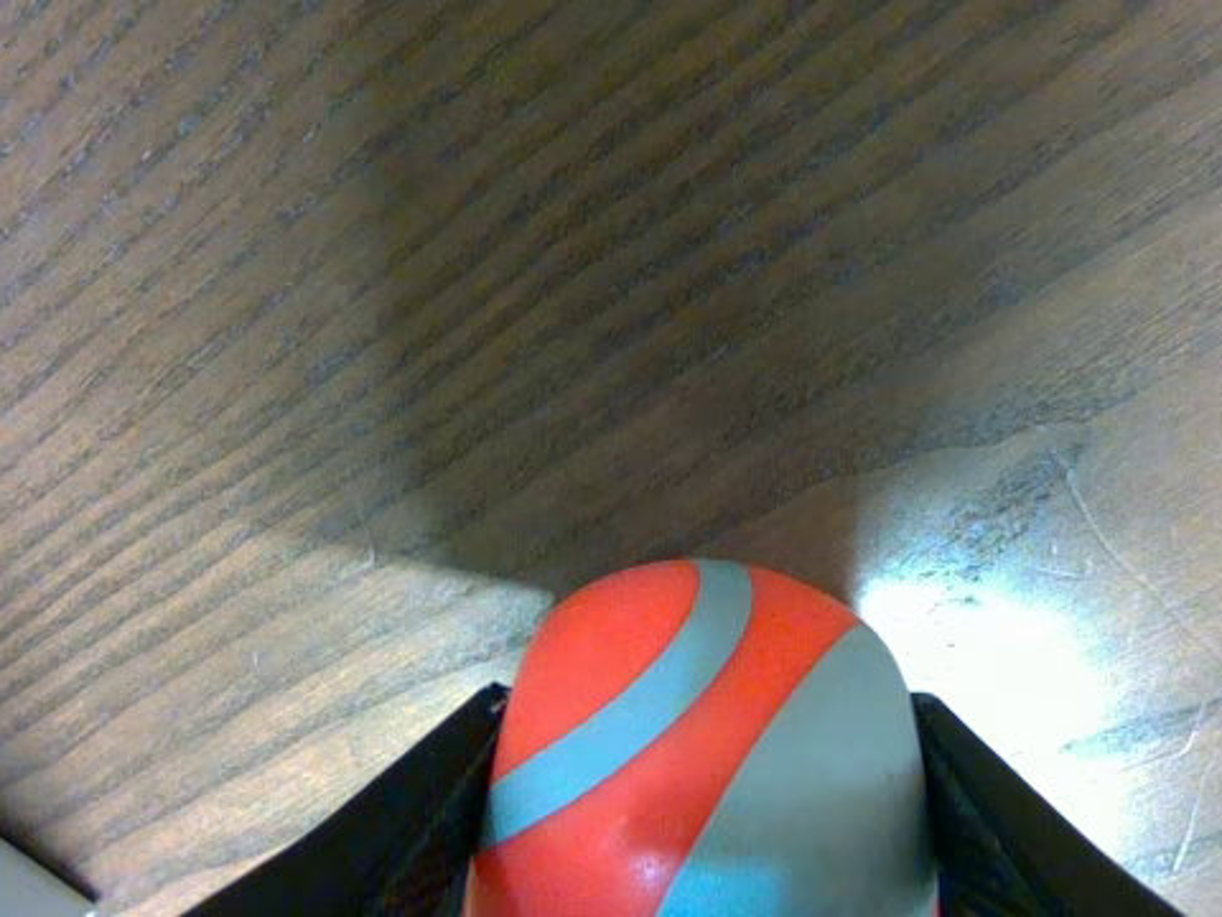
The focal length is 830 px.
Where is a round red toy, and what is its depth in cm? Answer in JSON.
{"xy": [706, 778], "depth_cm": 7.3}
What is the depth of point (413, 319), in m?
0.105
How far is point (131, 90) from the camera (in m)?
0.099
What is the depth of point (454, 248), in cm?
10.2
